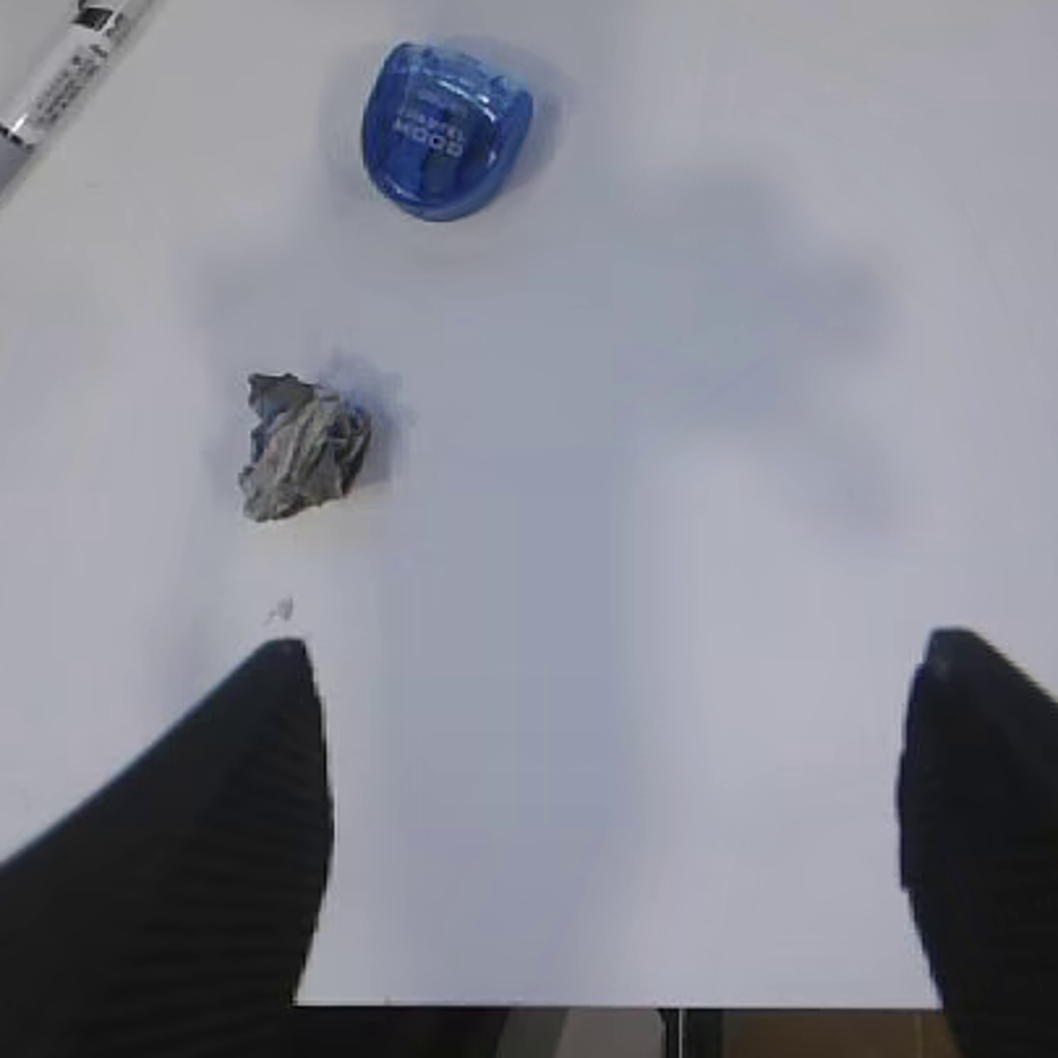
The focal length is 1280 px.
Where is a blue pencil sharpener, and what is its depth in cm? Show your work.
Position in the image: (445, 124)
Edge pixels: (401, 207), (475, 60)
Apparent span = sqrt((475 - 401)^2 + (207 - 60)^2) = 165 px
Actual span: about 4.0 cm
Depth = focal length * actual span / apparent span = 1280 * 4.0 / 165 = 31.0 cm
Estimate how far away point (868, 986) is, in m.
0.306
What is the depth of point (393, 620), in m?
0.321
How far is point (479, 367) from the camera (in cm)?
32.2
